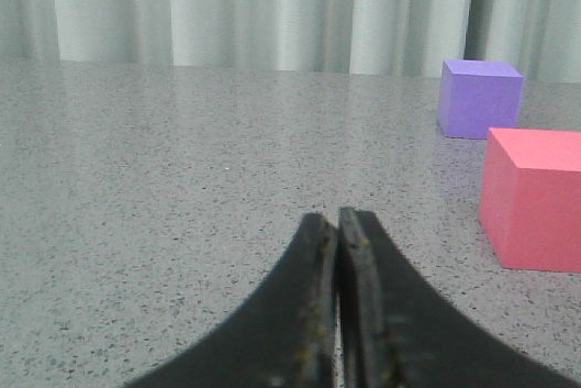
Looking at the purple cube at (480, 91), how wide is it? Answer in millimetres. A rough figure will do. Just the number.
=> 70
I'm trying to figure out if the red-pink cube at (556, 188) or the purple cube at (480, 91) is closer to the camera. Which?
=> red-pink cube
